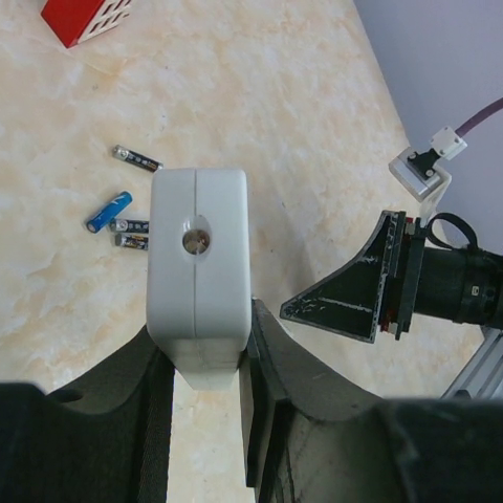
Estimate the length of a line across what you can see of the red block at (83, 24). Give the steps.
Physical span: about 5.9 cm
Opposite edges: (47, 24), (118, 24)
Span in the image = 118 - 47 = 71 px
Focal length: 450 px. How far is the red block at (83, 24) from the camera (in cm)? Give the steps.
Distance from the camera = focal length * physical span / span in the image = 450 * 5.9 / 71 = 37.4 cm
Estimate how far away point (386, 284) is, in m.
0.348
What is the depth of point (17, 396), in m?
0.033
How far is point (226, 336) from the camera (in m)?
0.088
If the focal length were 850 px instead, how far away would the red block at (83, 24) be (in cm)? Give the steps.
Distance from the camera = focal length * physical span / span in the image = 850 * 5.9 / 71 = 70.6 cm
